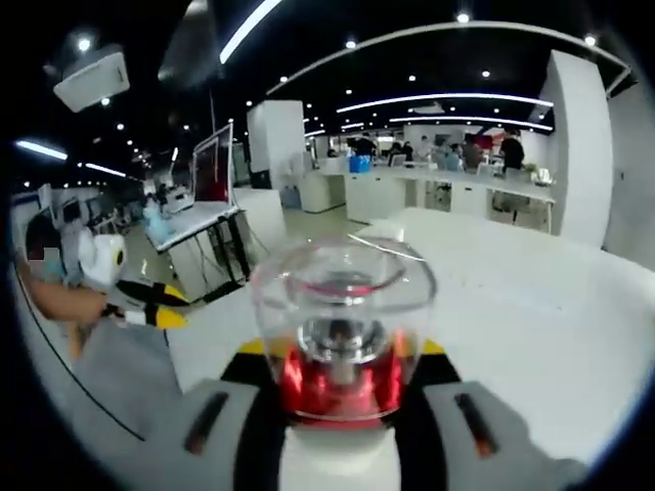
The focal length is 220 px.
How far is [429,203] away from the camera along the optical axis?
3.562 meters

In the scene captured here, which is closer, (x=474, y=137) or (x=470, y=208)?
(x=470, y=208)

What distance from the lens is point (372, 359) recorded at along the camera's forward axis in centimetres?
6.5

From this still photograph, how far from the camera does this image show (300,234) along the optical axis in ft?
9.704

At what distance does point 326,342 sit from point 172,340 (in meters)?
0.473

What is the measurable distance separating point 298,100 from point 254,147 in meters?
1.556

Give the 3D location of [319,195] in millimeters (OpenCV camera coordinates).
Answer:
(-367, -789, 3809)

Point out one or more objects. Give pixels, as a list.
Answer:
- clear bottle (343,307)

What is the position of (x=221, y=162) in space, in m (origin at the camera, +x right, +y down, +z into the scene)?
(-0.347, -0.227, 0.529)

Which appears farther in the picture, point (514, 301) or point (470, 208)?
point (470, 208)

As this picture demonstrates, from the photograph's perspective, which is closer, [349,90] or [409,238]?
[409,238]

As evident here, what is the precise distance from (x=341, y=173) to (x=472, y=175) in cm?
198.0

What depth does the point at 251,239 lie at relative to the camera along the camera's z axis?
1.944 metres

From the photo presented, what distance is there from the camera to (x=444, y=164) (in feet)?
12.655

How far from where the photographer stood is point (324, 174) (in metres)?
3.417

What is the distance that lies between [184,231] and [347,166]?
3188 mm

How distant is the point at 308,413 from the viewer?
6.3 centimetres

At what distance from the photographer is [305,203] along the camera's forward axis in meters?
3.969
